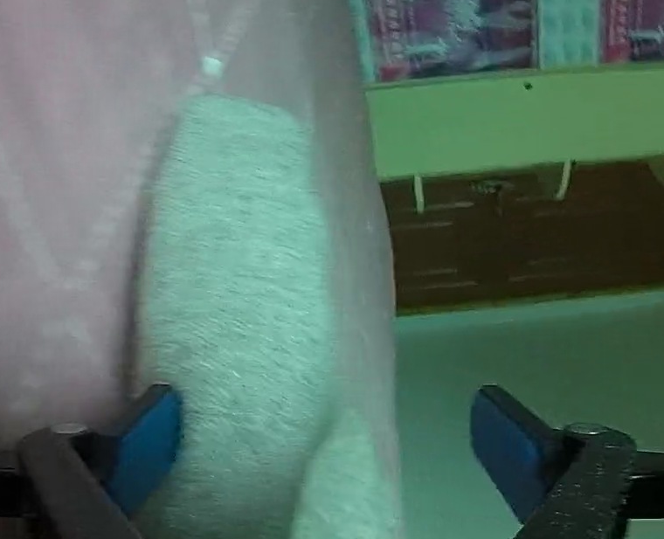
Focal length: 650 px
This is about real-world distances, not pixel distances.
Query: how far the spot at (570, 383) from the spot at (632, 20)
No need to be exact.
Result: about 1.8 m
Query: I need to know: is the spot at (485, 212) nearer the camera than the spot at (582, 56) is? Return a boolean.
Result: false
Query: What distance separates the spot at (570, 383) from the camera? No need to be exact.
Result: about 2.9 m
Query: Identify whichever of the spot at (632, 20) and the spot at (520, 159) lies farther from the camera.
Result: the spot at (520, 159)
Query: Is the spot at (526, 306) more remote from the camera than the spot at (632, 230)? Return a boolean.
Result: true
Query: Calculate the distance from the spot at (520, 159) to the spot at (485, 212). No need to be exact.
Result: about 0.7 m
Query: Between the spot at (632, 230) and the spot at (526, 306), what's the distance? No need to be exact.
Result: about 0.7 m
